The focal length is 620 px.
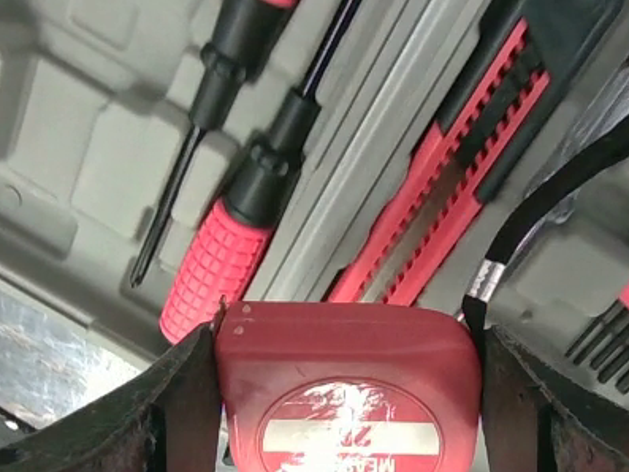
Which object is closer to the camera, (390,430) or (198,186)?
(390,430)

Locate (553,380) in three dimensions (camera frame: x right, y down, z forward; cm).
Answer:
(4.0, 2.5, 10.1)

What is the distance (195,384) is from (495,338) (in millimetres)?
63

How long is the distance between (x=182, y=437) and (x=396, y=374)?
4.7cm

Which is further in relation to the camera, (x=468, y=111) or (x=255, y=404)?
(x=468, y=111)

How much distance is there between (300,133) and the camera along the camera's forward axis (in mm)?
179

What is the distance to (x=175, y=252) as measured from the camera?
0.687 feet

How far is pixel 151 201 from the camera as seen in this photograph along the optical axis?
0.659 feet

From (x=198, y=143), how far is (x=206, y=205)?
0.019 metres

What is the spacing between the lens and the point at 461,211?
0.174m

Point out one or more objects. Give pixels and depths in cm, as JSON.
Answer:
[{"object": "open grey case", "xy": [24, 121], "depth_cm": 21.2}, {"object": "red tape measure", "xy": [346, 441], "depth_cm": 13.8}]

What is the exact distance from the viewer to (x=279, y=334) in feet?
0.444

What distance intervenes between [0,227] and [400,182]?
5.81 inches

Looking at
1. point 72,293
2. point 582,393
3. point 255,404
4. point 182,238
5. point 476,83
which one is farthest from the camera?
point 72,293

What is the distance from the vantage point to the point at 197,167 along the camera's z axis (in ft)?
0.631

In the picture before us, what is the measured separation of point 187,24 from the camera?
18.9cm

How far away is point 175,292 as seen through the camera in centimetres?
20.6

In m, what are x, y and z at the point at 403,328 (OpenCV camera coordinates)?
(0.020, 0.020, 0.135)
